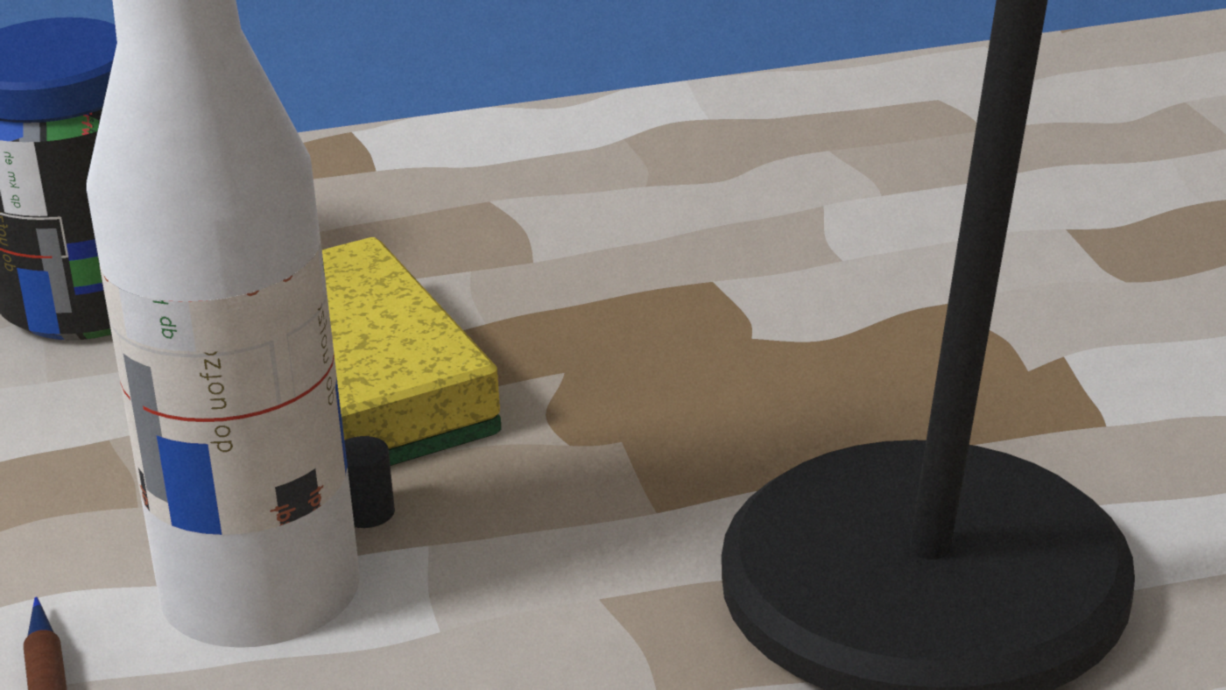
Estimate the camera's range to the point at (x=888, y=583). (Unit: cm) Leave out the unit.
62.1
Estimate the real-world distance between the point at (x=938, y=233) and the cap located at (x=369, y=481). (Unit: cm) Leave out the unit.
27.1
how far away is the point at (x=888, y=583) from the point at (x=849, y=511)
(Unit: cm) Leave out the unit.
3.7
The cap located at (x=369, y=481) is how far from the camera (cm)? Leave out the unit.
67.7
